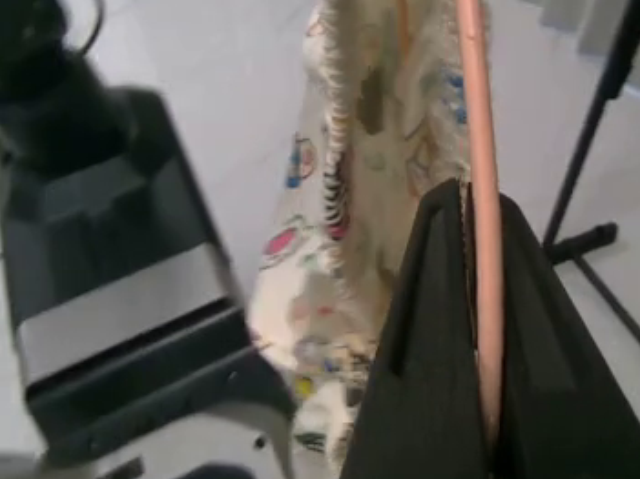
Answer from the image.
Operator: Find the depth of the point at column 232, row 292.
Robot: about 17.1 inches
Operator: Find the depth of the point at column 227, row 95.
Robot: about 62.3 inches
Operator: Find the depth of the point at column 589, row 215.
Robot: about 50.7 inches
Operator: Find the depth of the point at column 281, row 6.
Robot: about 72.4 inches
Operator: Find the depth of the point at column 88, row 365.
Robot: about 16.6 inches
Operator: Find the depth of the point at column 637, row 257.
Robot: about 47.4 inches
